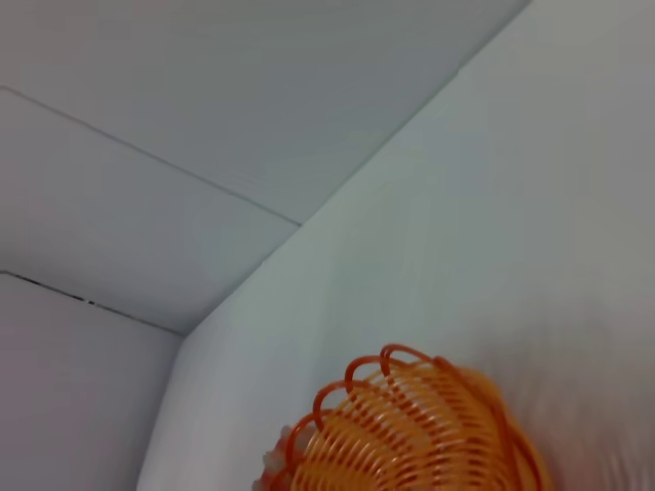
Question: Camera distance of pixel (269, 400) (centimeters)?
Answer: It's roughly 50.7 centimeters from the lens.

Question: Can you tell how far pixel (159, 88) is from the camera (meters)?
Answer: Looks like 0.484 meters.

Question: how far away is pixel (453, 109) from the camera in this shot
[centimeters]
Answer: Roughly 41.9 centimeters from the viewpoint.

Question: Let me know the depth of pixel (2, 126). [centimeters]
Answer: 55.1 centimeters or so.

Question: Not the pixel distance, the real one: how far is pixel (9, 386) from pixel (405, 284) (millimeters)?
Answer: It's about 606 millimeters.

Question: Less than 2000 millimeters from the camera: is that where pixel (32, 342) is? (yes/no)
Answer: yes

